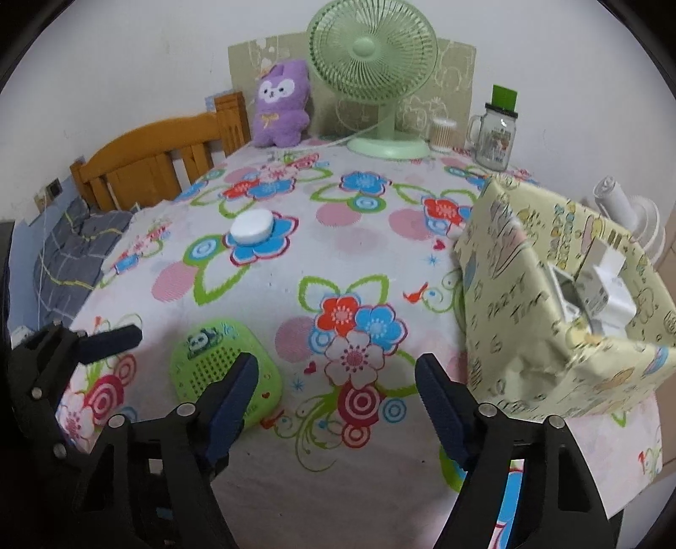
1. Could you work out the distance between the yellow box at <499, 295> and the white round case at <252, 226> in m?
Estimated: 0.234 metres.
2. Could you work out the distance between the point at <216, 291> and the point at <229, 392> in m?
Estimated: 0.159 metres.
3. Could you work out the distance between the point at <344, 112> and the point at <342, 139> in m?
Estimated: 0.109 metres.
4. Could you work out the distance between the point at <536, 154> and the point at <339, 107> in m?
Estimated: 0.534 metres.
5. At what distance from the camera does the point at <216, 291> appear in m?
The depth is 0.219 metres.
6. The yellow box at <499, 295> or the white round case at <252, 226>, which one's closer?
The yellow box is closest.
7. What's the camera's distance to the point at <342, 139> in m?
Somewhere near 0.489 metres.
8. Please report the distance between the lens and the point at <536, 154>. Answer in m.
The camera is 0.466 metres from the point at <536, 154>.
